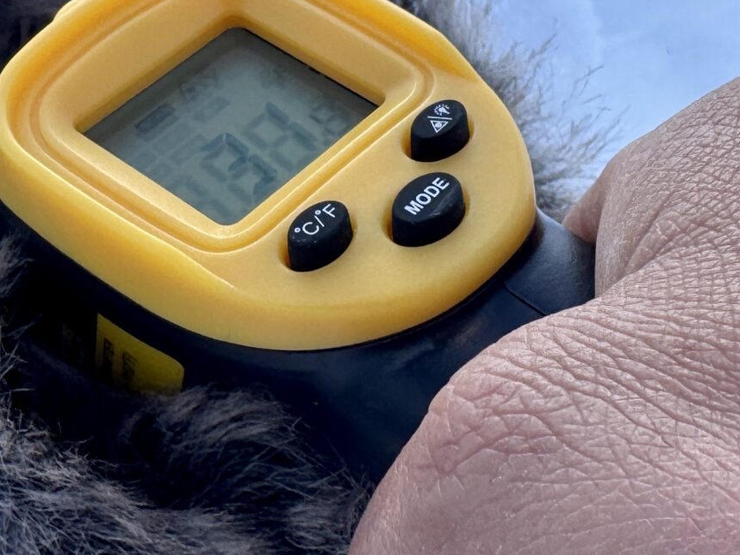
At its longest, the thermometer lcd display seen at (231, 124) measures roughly 3 centimeters.
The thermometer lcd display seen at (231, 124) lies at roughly 21 centimeters from the camera.
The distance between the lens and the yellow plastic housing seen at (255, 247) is 19 centimeters.
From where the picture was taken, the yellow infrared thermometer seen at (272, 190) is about 20 centimeters away.
